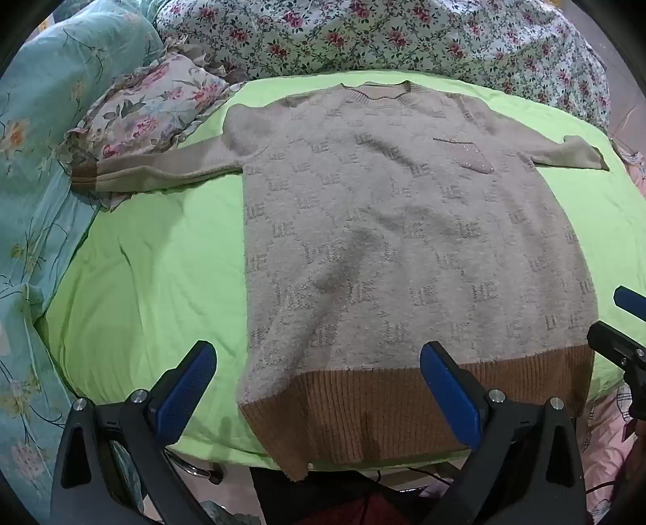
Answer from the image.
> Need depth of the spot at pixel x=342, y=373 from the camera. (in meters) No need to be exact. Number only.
0.19
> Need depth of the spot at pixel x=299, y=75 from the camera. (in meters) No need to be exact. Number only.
0.47
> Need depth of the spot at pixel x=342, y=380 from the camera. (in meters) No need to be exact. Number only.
0.18
